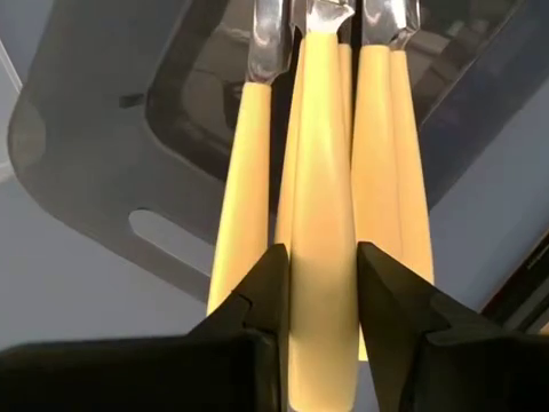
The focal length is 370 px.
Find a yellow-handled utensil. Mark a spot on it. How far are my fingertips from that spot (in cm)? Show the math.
Where the fingertips would meet: at (318, 269), depth ≈ 10.9 cm
Yellow-handled utensil: at (323, 342), depth ≈ 9.3 cm
Ahead = object depth - fingertip depth = 9.3 - 10.9 = -1.6 cm
Right of the fingertips ≈ 0.0 cm
Down from the fingertips ≈ 1.6 cm
Distance = sqrt(ahead^2 + right^2 + down^2) = sqrt((-1.6)^2 + 0.0^2 + 1.6^2) = 2.3 cm
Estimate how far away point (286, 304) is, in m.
0.093
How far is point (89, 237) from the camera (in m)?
0.221
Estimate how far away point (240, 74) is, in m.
0.179
